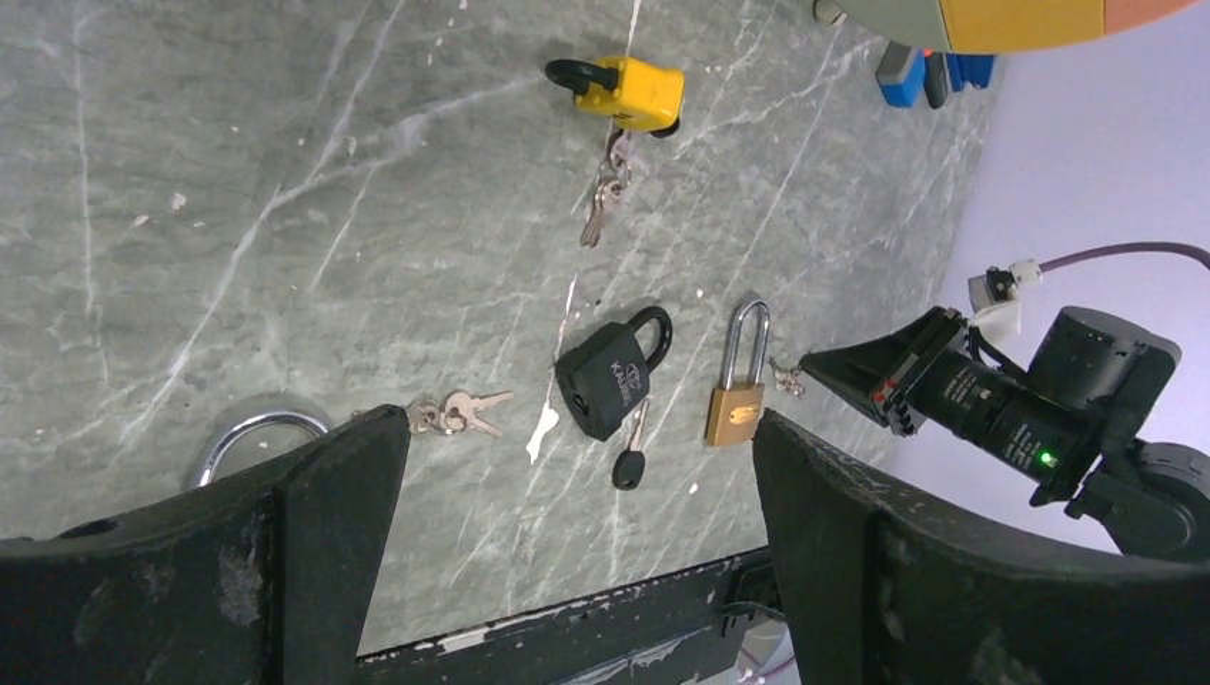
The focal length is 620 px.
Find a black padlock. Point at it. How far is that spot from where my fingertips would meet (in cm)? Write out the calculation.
Where the fingertips would meet: pixel (578, 418), depth ≈ 14.9 cm
Black padlock: pixel (611, 377), depth ≈ 35.5 cm
Ahead = object depth − fingertip depth = 35.5 − 14.9 = 20.6 cm
Right of the fingertips ≈ 1.1 cm
Down from the fingertips ≈ 0.0 cm
Total distance = √(ahead² + right² + down²) = √(20.6² + 1.1² + 0.0²) = 20.6 cm
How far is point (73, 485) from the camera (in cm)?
21.8
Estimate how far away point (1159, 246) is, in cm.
66.5
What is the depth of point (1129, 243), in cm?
68.3
